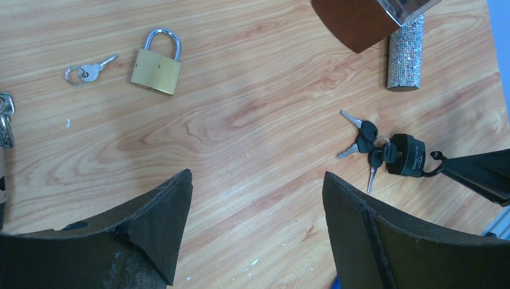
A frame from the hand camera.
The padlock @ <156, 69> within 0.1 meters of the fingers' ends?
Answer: no
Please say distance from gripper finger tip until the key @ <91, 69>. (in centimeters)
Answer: 17.1 centimeters
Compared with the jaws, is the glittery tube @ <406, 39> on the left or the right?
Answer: right
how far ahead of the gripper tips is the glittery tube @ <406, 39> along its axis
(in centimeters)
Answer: 23.8 centimeters
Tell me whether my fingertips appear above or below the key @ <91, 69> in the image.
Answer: below
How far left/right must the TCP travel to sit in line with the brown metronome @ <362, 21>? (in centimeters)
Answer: right by 11.6 centimeters
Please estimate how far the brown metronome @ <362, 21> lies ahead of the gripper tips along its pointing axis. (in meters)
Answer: 0.213 meters
